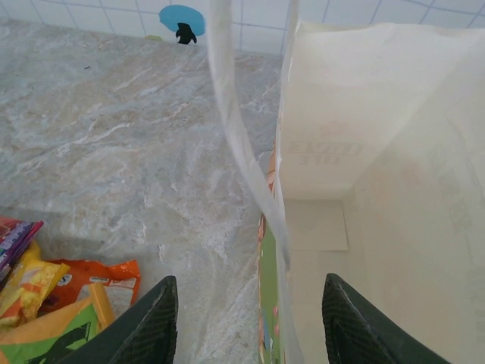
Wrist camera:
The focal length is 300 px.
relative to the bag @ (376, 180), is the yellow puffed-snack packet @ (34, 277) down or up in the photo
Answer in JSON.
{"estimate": "down"}
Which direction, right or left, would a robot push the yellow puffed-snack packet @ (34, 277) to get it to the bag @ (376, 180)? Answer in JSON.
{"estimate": "right"}
